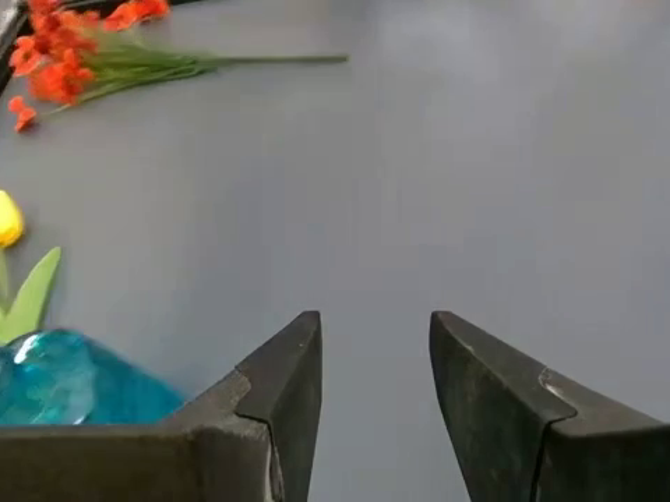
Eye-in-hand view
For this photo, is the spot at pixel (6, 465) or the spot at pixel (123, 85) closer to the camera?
It looks like the spot at pixel (6, 465) is nearer.
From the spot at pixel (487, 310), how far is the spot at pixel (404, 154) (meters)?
0.129m
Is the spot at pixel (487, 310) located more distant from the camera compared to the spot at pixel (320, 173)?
No.
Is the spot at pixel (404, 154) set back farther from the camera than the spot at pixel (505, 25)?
No.
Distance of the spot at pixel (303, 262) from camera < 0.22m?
No.
